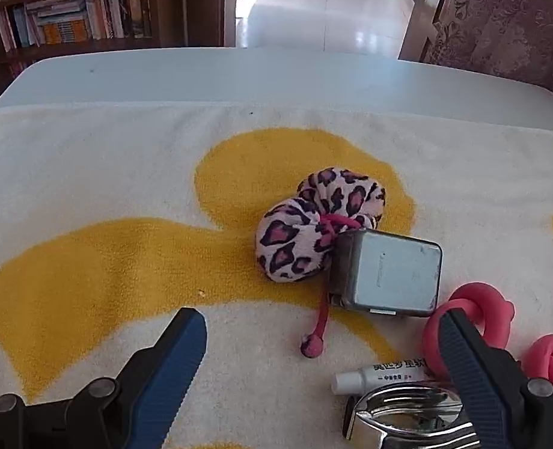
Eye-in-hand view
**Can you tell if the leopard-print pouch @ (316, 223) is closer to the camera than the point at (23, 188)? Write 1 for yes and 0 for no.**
1

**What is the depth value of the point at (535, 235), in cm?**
24

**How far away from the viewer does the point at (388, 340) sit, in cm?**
19

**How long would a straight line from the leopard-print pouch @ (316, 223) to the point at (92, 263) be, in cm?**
14

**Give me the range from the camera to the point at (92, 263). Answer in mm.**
212

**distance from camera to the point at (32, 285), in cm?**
20

